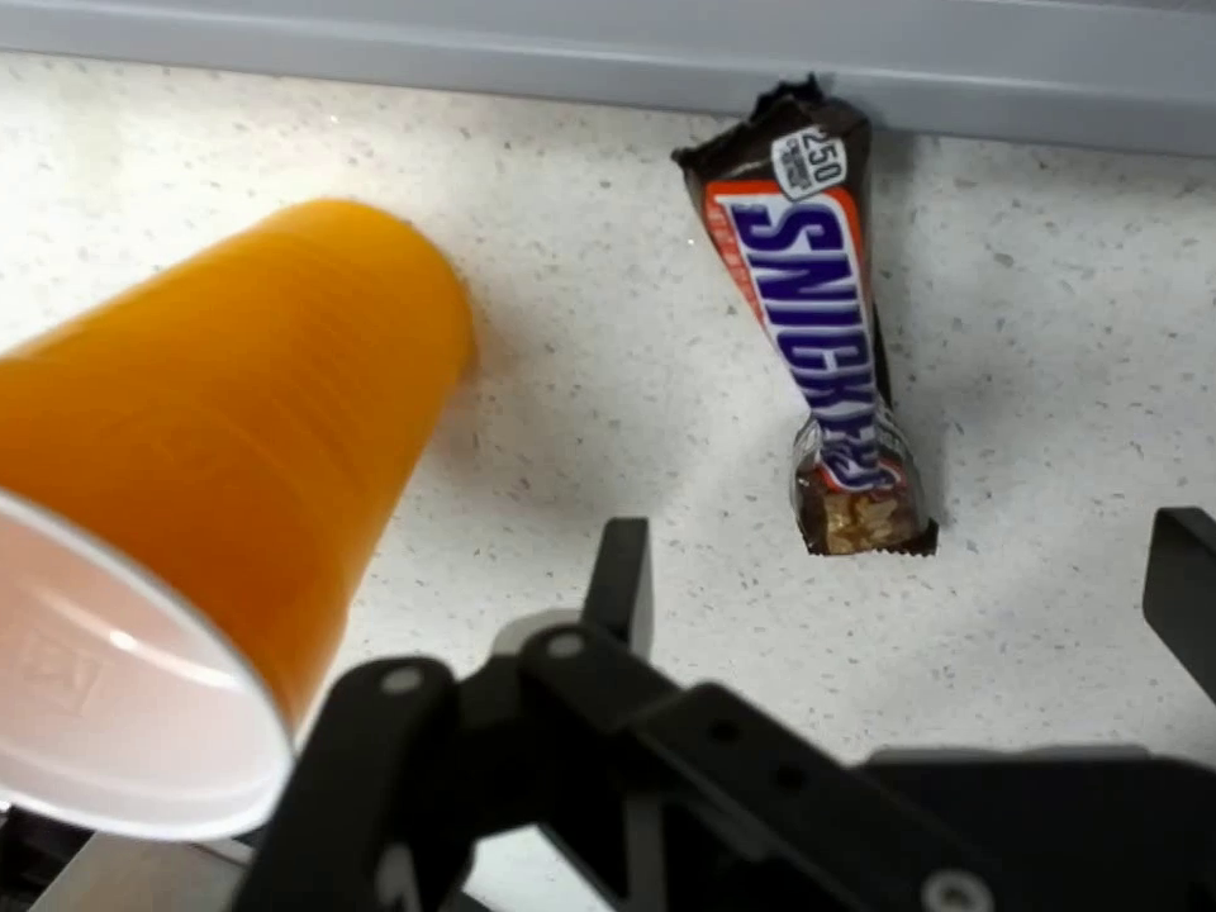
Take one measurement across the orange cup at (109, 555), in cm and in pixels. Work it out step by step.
Real size ≈ 12.1 cm
Edge pixels: (2, 800), (253, 226)
Size in pixels = √((253 - 2)² + (800 - 226)²) = 626 px
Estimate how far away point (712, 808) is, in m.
0.083
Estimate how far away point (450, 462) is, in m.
0.265
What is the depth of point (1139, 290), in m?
0.199
